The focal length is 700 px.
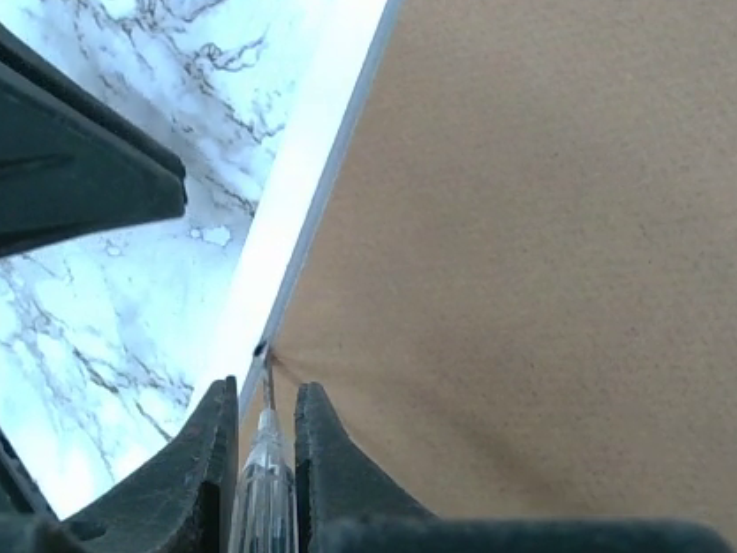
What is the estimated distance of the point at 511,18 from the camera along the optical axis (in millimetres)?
185

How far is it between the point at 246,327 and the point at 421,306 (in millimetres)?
60

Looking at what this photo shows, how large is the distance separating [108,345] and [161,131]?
90 millimetres

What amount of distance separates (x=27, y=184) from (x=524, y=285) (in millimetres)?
140

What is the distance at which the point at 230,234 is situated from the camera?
249mm

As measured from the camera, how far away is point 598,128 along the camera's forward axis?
177 millimetres

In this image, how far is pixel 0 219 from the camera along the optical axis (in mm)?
193

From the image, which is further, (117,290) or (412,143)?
(117,290)

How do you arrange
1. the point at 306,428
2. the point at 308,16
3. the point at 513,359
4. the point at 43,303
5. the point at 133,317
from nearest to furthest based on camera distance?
the point at 306,428 → the point at 513,359 → the point at 308,16 → the point at 133,317 → the point at 43,303

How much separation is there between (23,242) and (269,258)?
0.239 feet

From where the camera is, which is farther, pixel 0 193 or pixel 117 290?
pixel 117 290

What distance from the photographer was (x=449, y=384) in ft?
0.629

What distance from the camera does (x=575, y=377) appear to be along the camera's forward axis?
0.178 metres

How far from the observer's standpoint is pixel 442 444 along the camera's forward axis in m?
0.193

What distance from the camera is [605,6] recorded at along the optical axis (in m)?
0.176

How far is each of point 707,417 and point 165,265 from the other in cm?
18.9

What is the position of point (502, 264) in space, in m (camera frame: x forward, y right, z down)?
(0.186, 0.035, -0.003)

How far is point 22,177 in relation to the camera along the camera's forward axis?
7.43 inches

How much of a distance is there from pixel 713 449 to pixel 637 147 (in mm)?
73

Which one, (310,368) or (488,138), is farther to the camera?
(310,368)

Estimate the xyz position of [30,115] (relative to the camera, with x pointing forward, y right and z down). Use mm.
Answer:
(181, -91, -44)

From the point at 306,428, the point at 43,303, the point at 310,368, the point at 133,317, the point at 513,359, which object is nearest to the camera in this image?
the point at 306,428

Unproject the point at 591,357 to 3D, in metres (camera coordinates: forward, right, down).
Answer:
(0.176, 0.055, 0.020)
